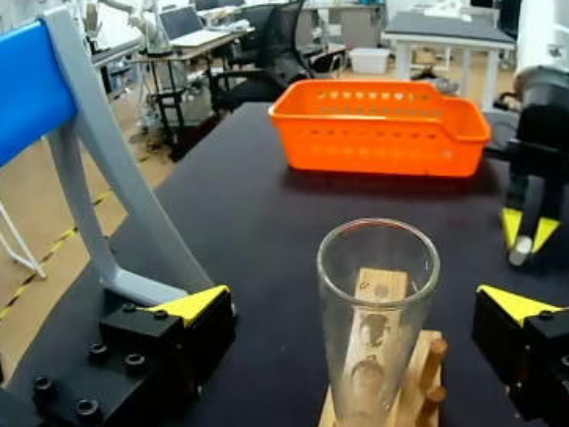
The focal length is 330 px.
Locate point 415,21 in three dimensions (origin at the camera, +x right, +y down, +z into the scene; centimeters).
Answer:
(78.6, -120.2, 171.3)

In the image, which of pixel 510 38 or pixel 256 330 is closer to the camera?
pixel 256 330

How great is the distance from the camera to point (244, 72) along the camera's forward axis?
60.93 inches

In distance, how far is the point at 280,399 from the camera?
0.747 ft

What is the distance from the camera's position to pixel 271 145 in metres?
0.542

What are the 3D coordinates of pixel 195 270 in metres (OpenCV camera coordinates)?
(-0.071, 0.046, 0.257)

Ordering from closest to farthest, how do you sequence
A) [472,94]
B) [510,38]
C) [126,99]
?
[510,38] → [472,94] → [126,99]

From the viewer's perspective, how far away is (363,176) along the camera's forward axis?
1.432 feet

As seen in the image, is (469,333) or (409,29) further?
(409,29)

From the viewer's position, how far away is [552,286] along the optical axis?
24.2 centimetres

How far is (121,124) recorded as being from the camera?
9.993 feet

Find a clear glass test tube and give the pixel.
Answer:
(374, 310)

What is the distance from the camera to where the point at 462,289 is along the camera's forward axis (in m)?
0.272

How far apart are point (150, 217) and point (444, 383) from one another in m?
0.244

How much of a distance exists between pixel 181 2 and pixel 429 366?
3.371 meters

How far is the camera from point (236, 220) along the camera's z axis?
0.403m

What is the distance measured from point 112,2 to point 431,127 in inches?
104.95

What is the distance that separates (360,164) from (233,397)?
12.87 inches
